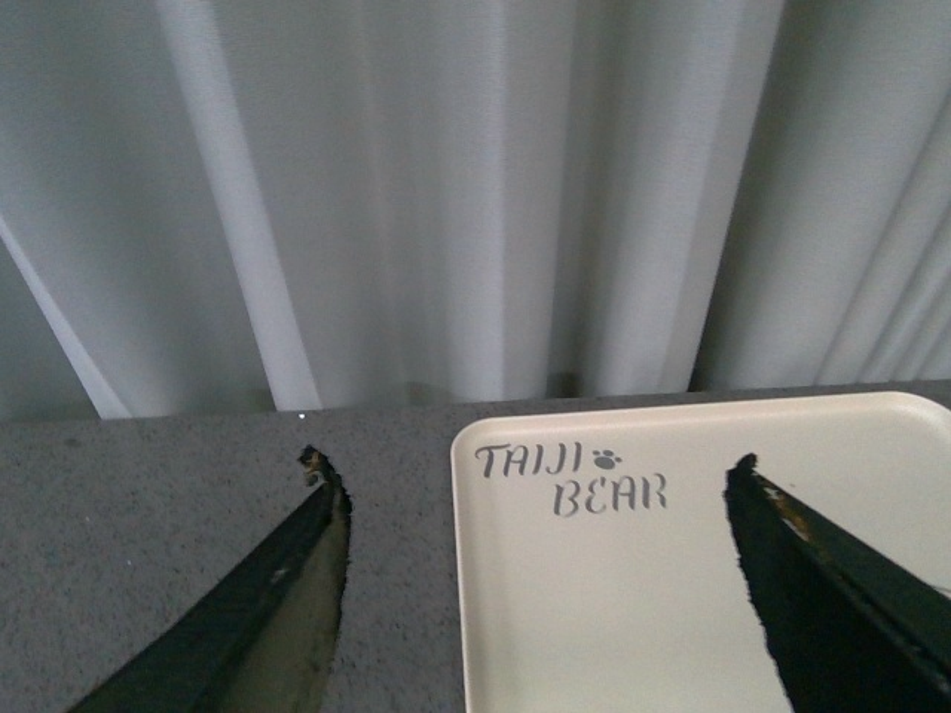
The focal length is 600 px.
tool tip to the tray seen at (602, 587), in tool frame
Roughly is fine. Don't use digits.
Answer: seven centimetres right; twenty-three centimetres down; seventeen centimetres forward
